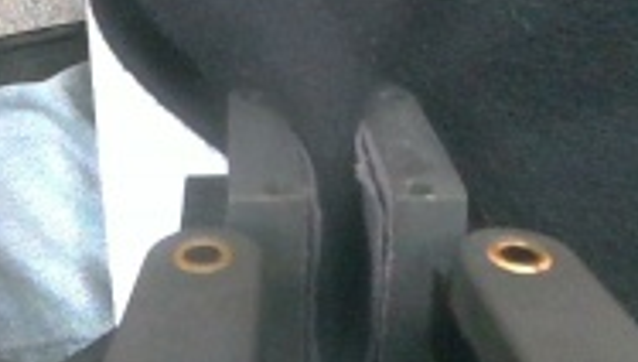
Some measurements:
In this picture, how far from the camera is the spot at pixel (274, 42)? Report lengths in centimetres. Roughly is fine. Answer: around 11 centimetres
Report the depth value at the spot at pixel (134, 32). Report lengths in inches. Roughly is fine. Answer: around 5 inches
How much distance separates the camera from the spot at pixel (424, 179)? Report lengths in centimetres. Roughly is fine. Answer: around 8 centimetres
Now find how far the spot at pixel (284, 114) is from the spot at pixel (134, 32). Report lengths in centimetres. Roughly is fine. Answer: around 4 centimetres
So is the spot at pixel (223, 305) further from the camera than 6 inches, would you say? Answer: no
